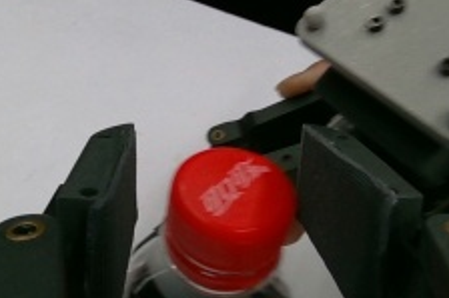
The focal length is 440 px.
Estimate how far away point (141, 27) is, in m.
0.486
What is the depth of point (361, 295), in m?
0.080
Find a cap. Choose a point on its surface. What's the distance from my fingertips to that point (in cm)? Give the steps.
Where the fingertips would meet: pixel (227, 163), depth ≈ 11.2 cm
Cap: pixel (229, 217), depth ≈ 8.9 cm
Ahead = object depth - fingertip depth = 8.9 - 11.2 = -2.3 cm
Right of the fingertips ≈ -0.2 cm
Down from the fingertips ≈ 1.0 cm
Distance = sqrt(ahead^2 + right^2 + down^2) = sqrt((-2.3)^2 + (-0.2)^2 + 1.0^2) = 2.5 cm
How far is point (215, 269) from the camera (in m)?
0.094
